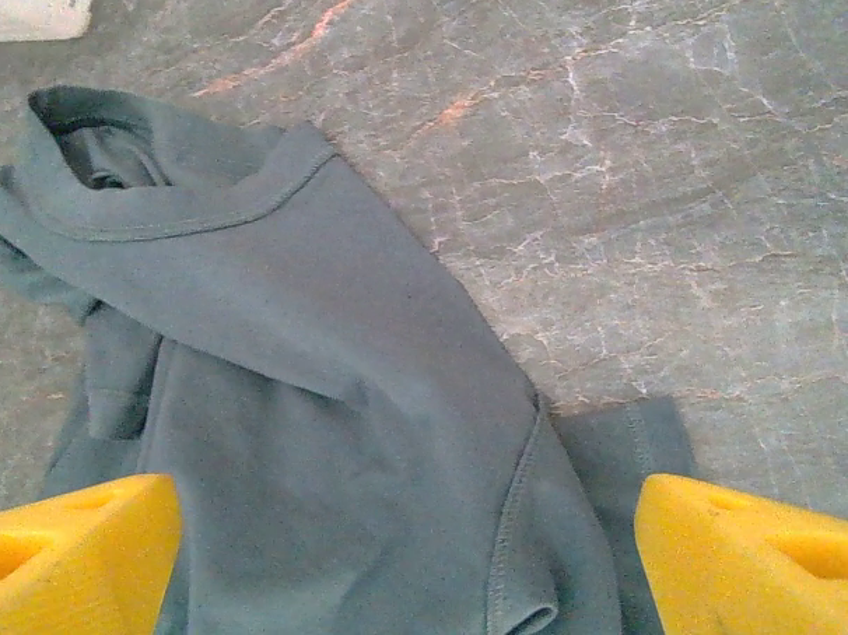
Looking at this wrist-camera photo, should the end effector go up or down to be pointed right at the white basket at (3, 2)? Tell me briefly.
Needs to go up.

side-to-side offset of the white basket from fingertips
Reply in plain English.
265 mm to the left to line up with the white basket.

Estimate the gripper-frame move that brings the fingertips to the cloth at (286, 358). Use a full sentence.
You'd move 56 mm to the left, 65 mm down and 146 mm forward.

